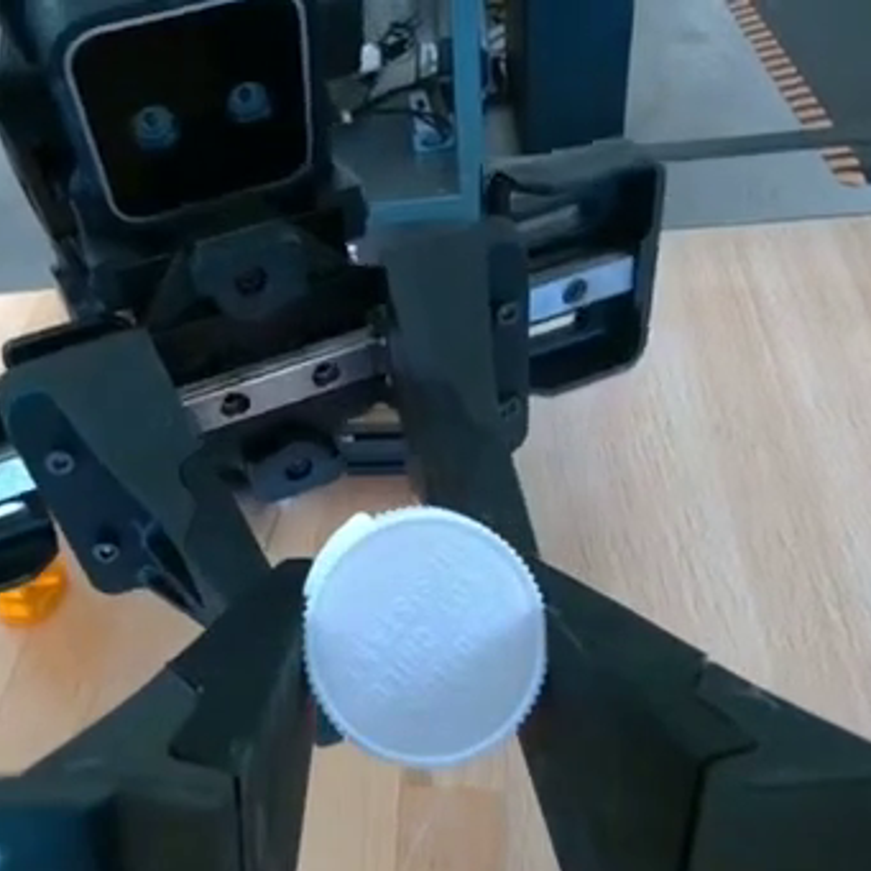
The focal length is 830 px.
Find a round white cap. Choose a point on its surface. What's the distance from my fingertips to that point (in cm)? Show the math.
Where the fingertips would meet: pixel (423, 591), depth ≈ 10.9 cm
Round white cap: pixel (422, 637), depth ≈ 8.5 cm
Forward = object depth - fingertip depth = 8.5 - 10.9 = -2.4 cm
Right of the fingertips ≈ -0.2 cm
Down from the fingertips ≈ 0.1 cm
Distance = √(forward² + right² + down²) = √((-2.4)² + (-0.2)² + 0.1²) = 2.4 cm
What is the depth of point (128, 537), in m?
0.169
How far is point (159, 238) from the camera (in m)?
0.175
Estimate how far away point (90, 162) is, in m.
0.160
